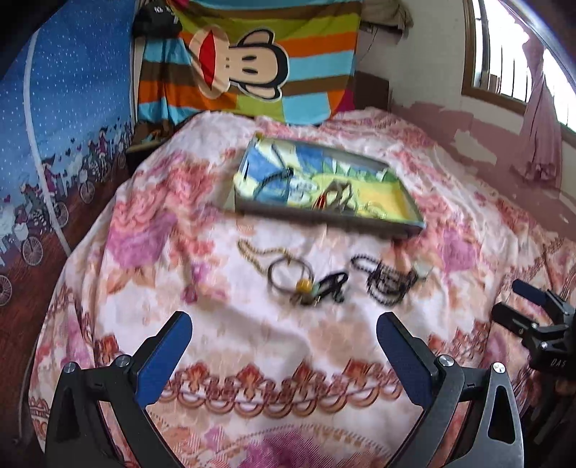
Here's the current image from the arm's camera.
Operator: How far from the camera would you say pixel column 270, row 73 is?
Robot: Estimated at 43.6in.
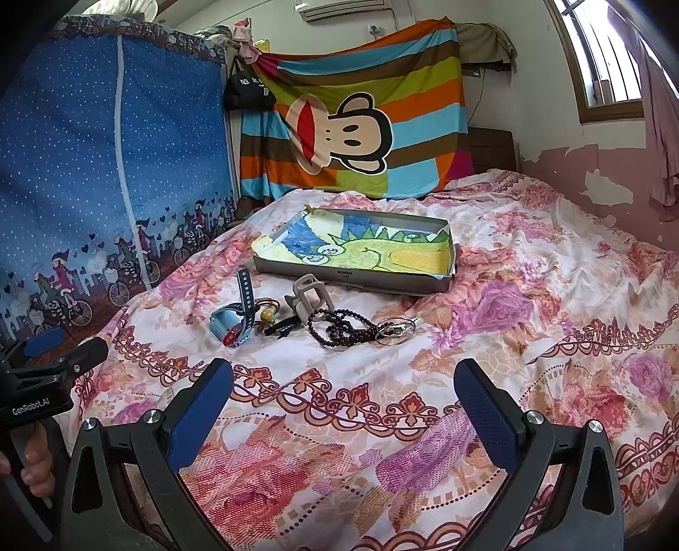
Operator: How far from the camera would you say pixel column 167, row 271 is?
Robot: Estimated at 36.7in.
